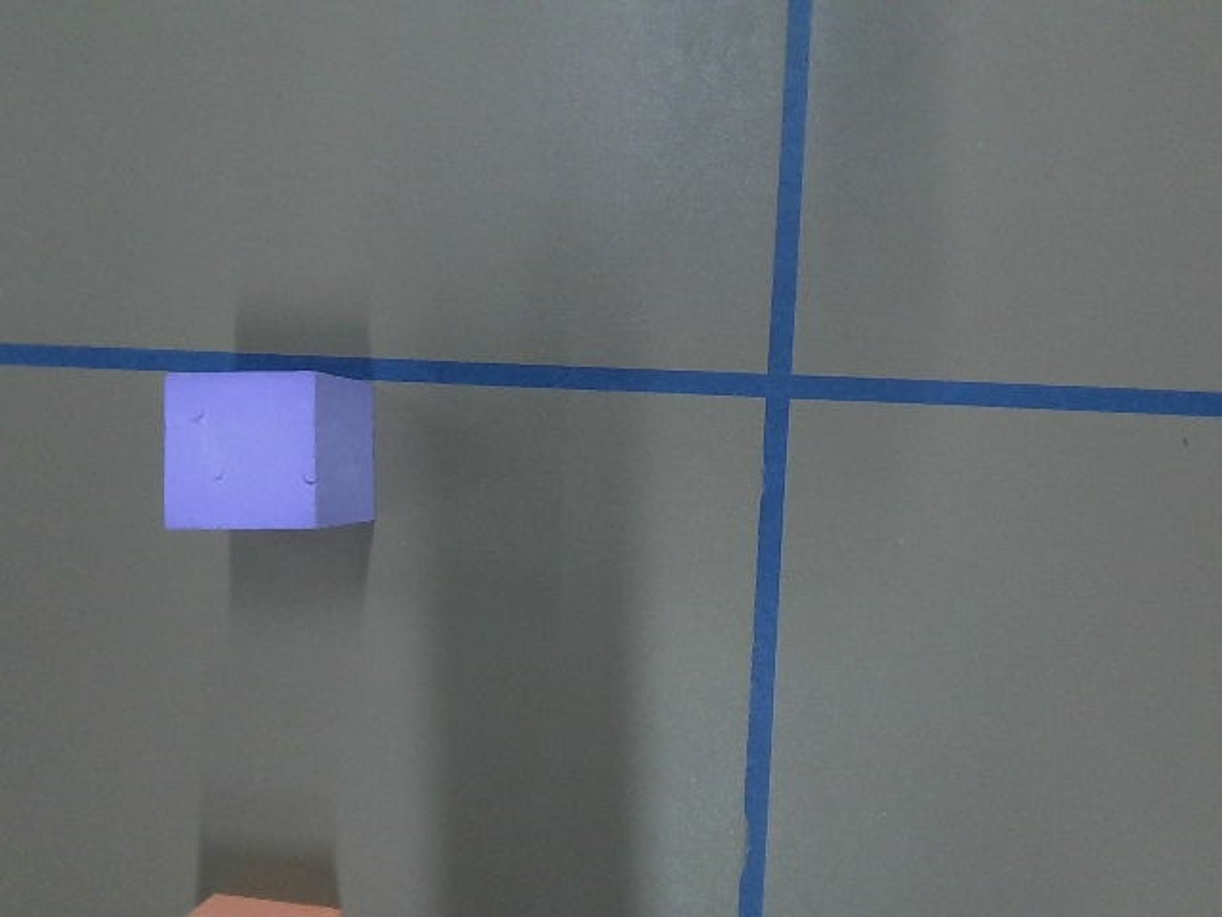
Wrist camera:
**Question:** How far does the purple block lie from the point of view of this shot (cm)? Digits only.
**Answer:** 33.6

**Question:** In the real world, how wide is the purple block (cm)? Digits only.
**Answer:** 8.1

